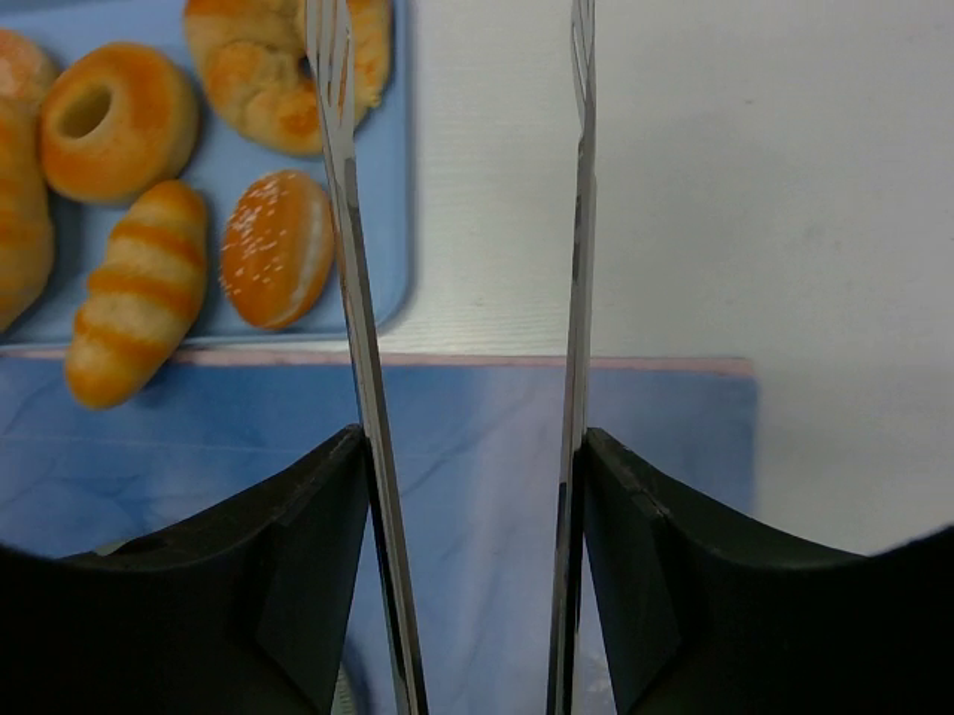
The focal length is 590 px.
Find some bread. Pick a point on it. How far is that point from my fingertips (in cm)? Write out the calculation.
Where the fingertips would meet: pixel (471, 437), depth ~ 14.9 cm
Bread: pixel (137, 313), depth ~ 29.9 cm
Forward = object depth - fingertip depth = 29.9 - 14.9 = 15.0 cm
Right of the fingertips ~ -17.1 cm
Down from the fingertips ~ -4.2 cm
Straight-line distance = sqrt(forward**2 + right**2 + down**2) = sqrt(15.0**2 + (-17.1)**2 + (-4.2)**2) = 23.1 cm
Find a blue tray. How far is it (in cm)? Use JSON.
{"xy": [227, 163], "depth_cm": 33.6}
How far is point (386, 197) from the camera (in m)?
0.32
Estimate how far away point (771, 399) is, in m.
0.29
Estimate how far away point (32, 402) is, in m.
0.36
